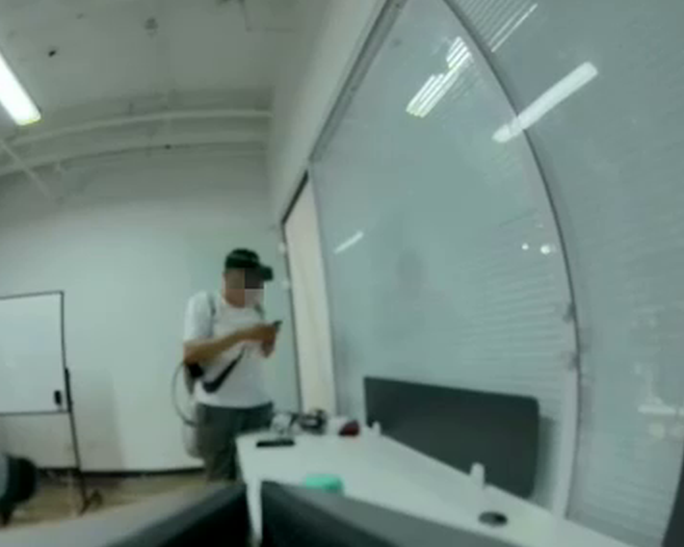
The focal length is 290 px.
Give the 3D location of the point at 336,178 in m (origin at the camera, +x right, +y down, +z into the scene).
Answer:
(-0.019, -0.524, 1.646)

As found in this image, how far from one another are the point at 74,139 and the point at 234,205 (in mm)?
1918

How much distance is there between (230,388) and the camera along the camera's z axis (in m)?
1.23

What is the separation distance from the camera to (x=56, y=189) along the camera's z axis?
2.23 metres

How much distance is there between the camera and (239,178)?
10.035 ft

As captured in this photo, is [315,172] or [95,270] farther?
[95,270]

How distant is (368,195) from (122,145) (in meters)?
2.71

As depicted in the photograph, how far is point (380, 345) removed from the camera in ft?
4.09

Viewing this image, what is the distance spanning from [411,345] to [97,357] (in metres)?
2.73

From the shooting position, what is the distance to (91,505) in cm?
119.9

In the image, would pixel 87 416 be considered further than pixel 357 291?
Yes

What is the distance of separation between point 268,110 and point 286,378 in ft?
8.92

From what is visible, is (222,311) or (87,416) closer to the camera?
(222,311)

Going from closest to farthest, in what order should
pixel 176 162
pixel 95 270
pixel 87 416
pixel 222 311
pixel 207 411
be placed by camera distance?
pixel 207 411 → pixel 222 311 → pixel 87 416 → pixel 95 270 → pixel 176 162

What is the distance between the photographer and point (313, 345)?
221.4cm

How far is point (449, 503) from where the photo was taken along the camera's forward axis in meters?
0.58

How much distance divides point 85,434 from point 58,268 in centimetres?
175.1

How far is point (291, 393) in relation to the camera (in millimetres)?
2489

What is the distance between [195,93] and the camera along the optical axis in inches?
99.04

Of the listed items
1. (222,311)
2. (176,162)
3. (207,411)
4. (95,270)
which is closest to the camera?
(207,411)

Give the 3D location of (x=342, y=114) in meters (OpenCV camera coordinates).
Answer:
(0.033, -0.835, 1.532)

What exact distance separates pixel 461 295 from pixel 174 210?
2.81 metres

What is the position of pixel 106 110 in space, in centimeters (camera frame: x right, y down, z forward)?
(-216.3, -181.5, 221.7)
